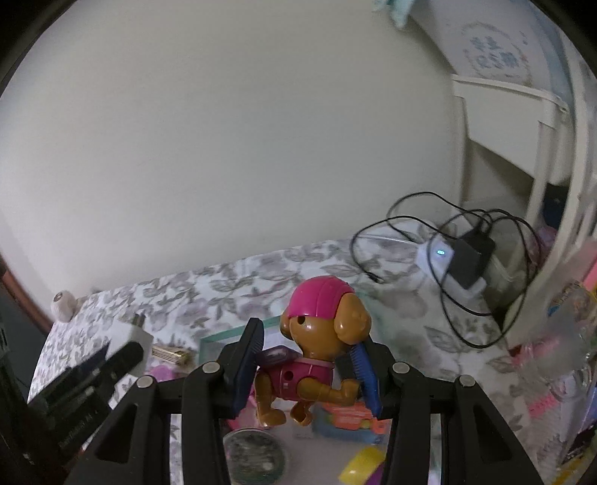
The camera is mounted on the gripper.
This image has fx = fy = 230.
Query: Determine whether pixel (160, 311) is located at a distance greater than 0.22 m from the camera. Reply YES or NO.
Result: YES
Query: Need to know if pixel (474, 246) is further from the camera than pixel (430, 101). Reply YES or NO.
Result: NO
Query: Pixel (450, 178) is it farther from camera than pixel (139, 247)? Reply YES or NO.
Result: NO
Query: Tell me the distance from the viewpoint to pixel (478, 363). Measure in meters. Just the number.
Result: 0.181
Query: Distance of pixel (448, 217) from the lens? Measure in meters. Just the number.
Result: 0.438
Query: How far is pixel (139, 247) from pixel (448, 217)? Measure in meters. Just the number.
Result: 0.724
